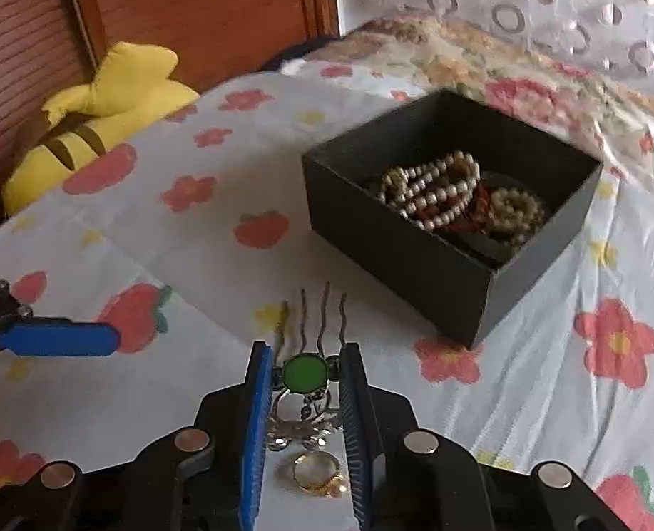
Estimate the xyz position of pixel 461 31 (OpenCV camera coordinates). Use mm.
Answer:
(425, -720, 1179)

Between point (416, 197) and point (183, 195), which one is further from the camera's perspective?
point (183, 195)

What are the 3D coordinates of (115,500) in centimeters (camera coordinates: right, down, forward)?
(-3.8, 4.4, 6.6)

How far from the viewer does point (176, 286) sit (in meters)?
0.253

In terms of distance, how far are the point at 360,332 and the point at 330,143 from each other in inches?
4.16

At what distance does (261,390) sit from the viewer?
0.100 m

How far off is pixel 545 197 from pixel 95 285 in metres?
0.294

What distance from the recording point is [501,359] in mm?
202

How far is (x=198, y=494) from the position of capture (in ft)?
0.229

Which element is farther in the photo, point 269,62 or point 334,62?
point 269,62

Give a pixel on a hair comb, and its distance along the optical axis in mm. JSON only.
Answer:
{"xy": [306, 374], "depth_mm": 126}

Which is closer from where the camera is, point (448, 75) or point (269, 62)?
point (448, 75)

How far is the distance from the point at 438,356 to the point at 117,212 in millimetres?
254

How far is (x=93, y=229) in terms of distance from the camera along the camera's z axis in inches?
11.75

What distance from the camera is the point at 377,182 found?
0.275 m

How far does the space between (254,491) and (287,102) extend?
1.278 feet

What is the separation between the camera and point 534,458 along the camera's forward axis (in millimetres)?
165

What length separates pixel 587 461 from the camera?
15.9 cm

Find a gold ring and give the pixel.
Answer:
(317, 474)
